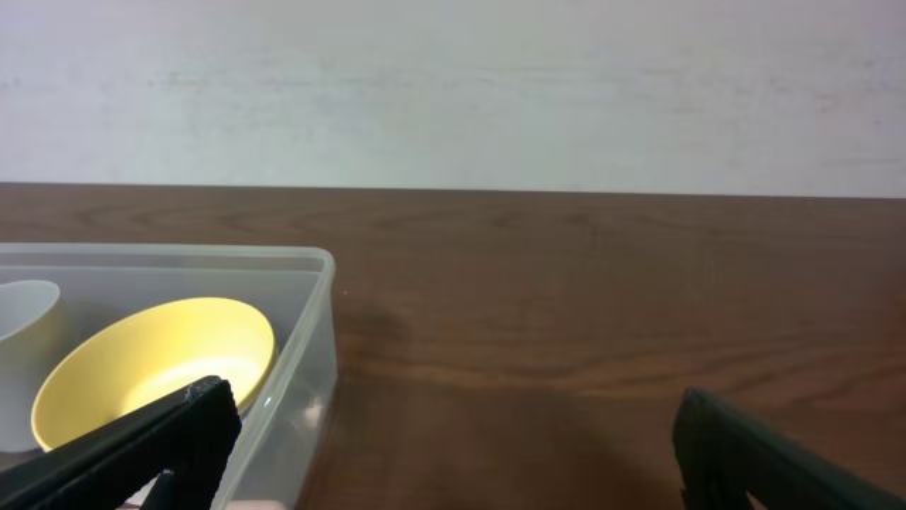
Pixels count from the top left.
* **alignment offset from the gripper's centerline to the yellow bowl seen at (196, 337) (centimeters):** left by 16.4 and down by 10.0
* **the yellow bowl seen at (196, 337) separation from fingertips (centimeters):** 25.8
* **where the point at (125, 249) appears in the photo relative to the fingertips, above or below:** above
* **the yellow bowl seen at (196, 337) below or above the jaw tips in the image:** above
